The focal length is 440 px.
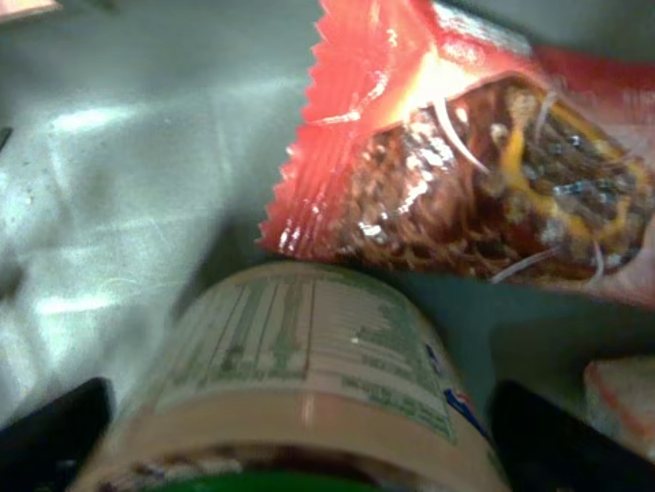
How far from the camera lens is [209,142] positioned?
9.2 cm

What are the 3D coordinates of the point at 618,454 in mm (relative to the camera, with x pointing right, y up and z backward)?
(41, -29, -65)

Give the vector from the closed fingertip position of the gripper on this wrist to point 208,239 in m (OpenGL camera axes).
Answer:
(-0.020, 0.035, -0.004)

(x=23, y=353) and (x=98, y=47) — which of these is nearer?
(x=98, y=47)

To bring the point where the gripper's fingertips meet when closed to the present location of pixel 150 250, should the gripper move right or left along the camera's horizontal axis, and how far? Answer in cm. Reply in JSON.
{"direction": "left", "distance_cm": 3.3}

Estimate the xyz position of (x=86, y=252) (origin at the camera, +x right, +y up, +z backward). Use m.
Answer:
(-0.057, -0.001, -0.100)

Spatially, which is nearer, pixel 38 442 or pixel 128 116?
pixel 38 442

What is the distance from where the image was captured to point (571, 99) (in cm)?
7.7

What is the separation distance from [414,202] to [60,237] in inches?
3.15

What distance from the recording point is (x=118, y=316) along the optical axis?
105 mm

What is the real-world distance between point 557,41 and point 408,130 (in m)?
0.034

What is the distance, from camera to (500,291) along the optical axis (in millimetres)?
101

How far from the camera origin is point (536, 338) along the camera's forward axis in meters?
0.104

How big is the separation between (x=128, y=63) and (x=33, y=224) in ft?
0.145

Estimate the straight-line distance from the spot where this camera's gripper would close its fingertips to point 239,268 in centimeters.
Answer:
3.2

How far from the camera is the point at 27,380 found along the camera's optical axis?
110 mm

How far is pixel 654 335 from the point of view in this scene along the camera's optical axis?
4.02 inches

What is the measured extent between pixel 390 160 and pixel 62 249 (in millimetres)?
78

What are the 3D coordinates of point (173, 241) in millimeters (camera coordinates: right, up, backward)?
(-35, 1, -99)

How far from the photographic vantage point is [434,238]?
8.2 centimetres

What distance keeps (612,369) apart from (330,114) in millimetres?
82

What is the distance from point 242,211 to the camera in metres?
0.097

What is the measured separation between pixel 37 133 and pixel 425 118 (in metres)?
0.081
